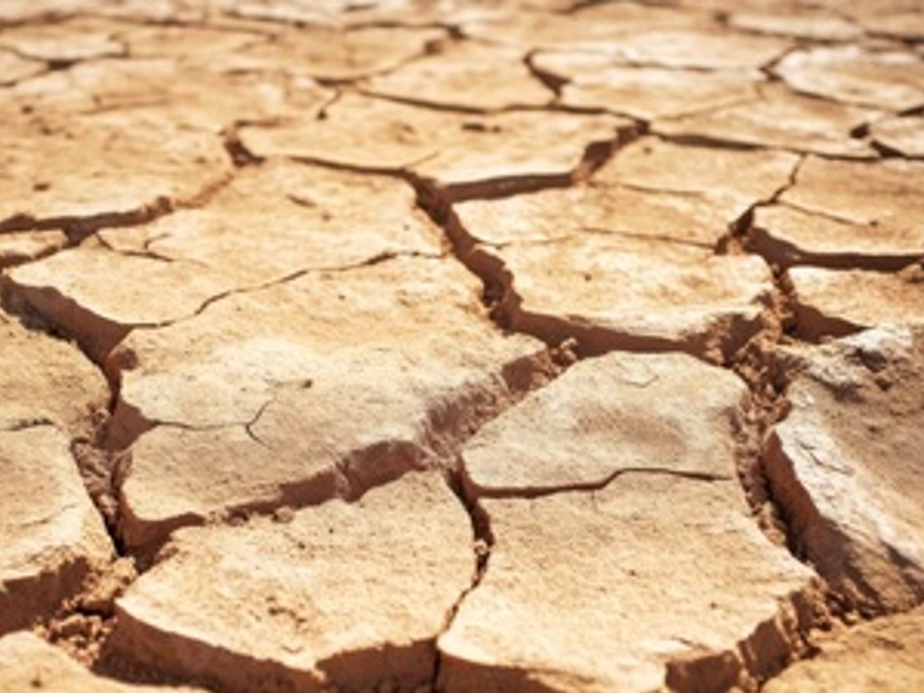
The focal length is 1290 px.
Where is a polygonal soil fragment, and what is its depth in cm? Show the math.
Location: (309, 392)
Edge pixels: (115, 441), (537, 343)
Size in pixels = √((537 - 115)² + (441 - 343)²) = 433 px
Real size ≈ 19.0 cm
Distance from the camera = focal length · real size / size in pixels = 1290 · 19.0 / 433 = 56.6 cm
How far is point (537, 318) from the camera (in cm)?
61.2
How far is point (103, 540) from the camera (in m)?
0.50
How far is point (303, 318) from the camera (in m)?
0.62
